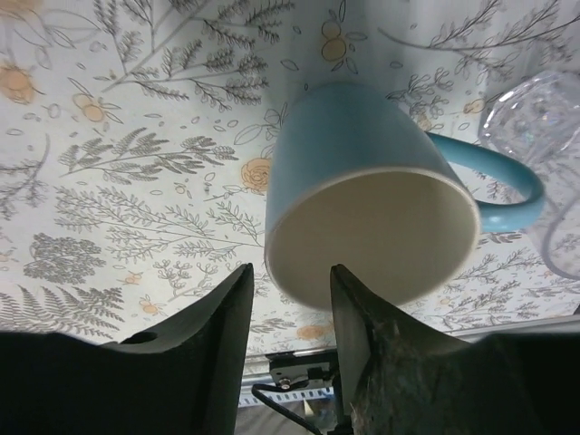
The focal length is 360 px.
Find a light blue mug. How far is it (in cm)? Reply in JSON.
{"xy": [367, 197], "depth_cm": 18.3}
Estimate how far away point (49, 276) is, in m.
0.29
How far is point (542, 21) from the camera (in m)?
0.18
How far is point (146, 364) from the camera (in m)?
0.05
